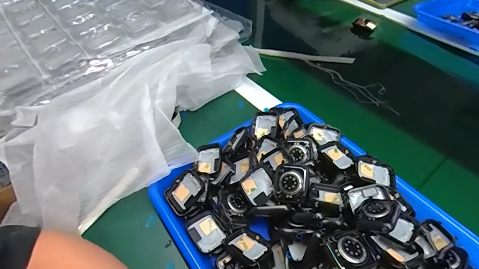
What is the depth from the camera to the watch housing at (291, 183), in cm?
31.1
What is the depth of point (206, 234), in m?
0.309
